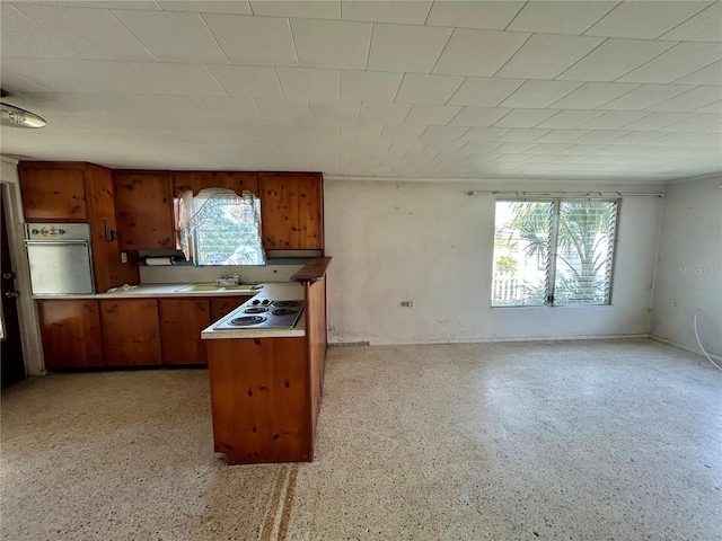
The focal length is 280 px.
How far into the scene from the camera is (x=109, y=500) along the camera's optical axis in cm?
163

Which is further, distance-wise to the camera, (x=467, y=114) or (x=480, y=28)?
(x=467, y=114)

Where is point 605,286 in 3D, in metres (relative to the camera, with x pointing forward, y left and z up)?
(4.28, -3.69, -0.25)

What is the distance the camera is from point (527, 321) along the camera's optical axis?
13.6 ft

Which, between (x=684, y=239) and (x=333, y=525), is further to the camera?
(x=684, y=239)

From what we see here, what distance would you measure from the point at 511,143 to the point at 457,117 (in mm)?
814

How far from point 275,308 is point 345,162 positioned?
65.1 inches

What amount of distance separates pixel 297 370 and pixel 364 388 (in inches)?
47.2

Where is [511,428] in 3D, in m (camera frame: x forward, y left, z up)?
(2.27, -1.21, -1.27)

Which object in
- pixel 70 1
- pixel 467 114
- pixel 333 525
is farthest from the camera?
pixel 467 114

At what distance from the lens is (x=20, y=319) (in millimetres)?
3006

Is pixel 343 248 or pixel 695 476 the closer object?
pixel 695 476

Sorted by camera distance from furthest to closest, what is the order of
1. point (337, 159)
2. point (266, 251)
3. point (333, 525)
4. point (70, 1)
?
point (266, 251), point (337, 159), point (333, 525), point (70, 1)

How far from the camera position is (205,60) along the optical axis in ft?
4.06

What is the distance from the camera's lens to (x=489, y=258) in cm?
401

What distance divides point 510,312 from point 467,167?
223 centimetres

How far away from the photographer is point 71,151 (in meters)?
2.56

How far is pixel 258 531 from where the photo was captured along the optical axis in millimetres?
1454

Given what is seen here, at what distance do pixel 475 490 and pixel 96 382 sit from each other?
3.70m

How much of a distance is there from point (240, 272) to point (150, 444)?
212 cm

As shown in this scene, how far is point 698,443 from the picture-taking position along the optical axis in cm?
210

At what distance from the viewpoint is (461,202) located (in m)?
3.91

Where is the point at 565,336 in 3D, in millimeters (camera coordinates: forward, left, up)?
(4199, -3036, -979)
